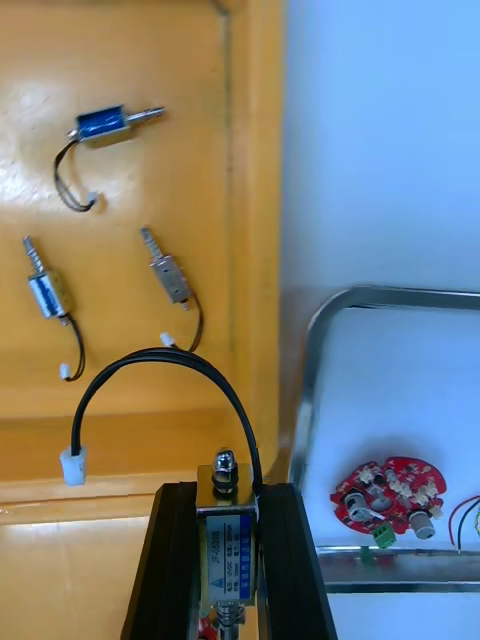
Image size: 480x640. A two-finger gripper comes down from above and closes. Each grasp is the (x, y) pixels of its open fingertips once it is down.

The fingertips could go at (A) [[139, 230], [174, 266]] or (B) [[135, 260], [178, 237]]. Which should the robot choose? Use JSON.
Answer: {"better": "B", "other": "finger_hits_object"}

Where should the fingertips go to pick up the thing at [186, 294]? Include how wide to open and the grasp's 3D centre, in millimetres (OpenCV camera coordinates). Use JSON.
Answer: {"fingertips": [[143, 278], [191, 253]], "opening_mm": 37, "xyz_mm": [-42, -30, 264]}

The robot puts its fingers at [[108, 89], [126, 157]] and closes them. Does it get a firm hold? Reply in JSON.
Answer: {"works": true}

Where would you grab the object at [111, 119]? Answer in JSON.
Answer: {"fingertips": [[114, 90], [132, 153]]}

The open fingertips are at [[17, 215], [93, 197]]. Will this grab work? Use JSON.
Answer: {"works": false, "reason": "misses"}

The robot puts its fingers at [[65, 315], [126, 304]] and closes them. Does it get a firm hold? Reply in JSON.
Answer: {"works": false, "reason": "finger_hits_object"}

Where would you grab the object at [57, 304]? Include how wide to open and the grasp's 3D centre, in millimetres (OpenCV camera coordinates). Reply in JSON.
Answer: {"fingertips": [[19, 286], [73, 268]], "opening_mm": 38, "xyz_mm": [-122, -22, 260]}

